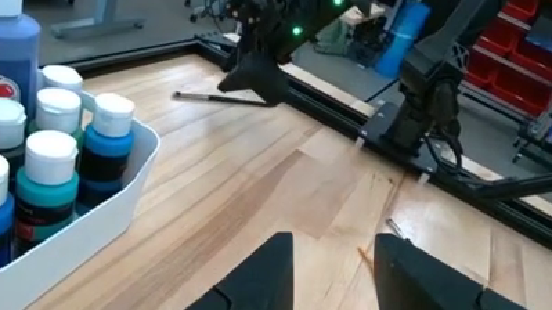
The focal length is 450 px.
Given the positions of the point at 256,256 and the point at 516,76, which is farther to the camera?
the point at 516,76

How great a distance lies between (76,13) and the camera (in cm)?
285.1

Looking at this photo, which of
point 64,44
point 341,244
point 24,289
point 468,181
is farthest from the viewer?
point 64,44

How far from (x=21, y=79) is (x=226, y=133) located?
0.284m

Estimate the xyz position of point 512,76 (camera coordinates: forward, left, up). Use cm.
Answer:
(411.9, -221.7, 73.1)

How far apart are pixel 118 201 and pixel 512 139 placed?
4.422m

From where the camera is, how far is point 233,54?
2.017 feet

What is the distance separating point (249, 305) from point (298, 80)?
0.706 metres

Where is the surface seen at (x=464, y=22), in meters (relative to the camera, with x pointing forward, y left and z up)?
(0.581, -0.246, 0.172)

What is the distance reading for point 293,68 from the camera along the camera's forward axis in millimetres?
849

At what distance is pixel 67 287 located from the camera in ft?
1.000

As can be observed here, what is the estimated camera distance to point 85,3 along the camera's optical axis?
9.934 ft

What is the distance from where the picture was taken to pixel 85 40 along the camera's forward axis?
2.637 metres

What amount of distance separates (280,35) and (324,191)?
0.190 metres

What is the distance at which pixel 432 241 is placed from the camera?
51.8cm

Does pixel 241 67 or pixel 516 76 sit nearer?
pixel 241 67

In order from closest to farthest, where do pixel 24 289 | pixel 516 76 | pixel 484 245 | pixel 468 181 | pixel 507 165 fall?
pixel 24 289, pixel 484 245, pixel 468 181, pixel 507 165, pixel 516 76

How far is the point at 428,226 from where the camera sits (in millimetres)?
545

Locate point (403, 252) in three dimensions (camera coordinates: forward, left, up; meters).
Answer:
(0.089, -0.026, -0.020)

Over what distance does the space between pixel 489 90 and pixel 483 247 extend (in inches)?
164.91

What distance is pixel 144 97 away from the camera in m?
0.566

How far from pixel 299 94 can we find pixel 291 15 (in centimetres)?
20.7

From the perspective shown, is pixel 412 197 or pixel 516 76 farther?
pixel 516 76
